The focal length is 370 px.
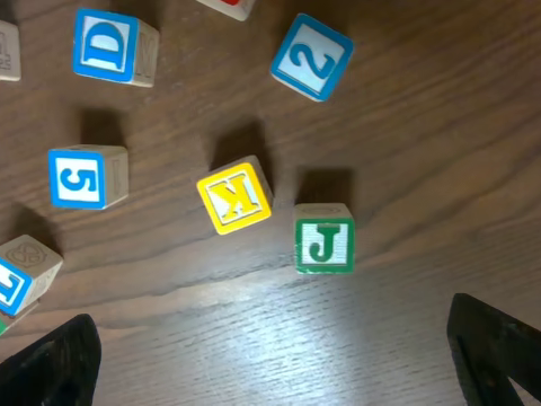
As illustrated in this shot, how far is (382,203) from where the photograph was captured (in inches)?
8.31

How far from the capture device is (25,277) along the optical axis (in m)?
0.20

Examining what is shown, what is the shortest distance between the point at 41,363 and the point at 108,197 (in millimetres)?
131

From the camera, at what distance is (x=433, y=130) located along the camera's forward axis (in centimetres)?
20.0

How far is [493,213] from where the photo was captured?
0.21m

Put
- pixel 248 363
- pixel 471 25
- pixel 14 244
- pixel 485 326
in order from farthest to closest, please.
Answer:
pixel 248 363
pixel 14 244
pixel 471 25
pixel 485 326

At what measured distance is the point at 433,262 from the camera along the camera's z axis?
21.8 centimetres

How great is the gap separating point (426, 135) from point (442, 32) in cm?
5.3

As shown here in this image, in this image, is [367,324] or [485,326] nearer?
[485,326]

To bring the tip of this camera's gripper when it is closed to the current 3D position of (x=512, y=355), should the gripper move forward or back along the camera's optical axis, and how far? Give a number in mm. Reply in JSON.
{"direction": "back", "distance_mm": 23}

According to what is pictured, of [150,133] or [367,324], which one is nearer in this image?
[150,133]

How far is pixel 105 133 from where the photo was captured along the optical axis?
21.0 cm

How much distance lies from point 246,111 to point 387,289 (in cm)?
13.5

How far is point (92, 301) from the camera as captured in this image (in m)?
0.24

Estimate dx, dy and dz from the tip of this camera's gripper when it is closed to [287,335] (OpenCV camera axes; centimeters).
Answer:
(1.4, 5.1, 14.0)

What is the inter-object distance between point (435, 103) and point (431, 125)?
1.2cm

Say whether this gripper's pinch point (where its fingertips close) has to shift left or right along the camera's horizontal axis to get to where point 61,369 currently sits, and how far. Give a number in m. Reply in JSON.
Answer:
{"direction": "left", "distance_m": 0.043}

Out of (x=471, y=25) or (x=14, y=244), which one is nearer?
(x=471, y=25)

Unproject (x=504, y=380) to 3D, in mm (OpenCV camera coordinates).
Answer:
(52, 39, 82)

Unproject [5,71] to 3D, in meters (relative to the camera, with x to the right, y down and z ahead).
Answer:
(-0.144, -0.071, 0.192)

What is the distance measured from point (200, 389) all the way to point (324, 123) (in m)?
0.20

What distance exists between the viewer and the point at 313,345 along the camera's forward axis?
236mm

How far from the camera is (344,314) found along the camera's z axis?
22.9 cm

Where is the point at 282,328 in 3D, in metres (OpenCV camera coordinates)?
(0.007, 0.080, 0.234)

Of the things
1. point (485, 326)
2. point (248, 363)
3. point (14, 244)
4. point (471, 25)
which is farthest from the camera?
point (248, 363)

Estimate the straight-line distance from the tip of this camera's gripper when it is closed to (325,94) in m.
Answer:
0.12

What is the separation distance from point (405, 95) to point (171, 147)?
0.433 feet
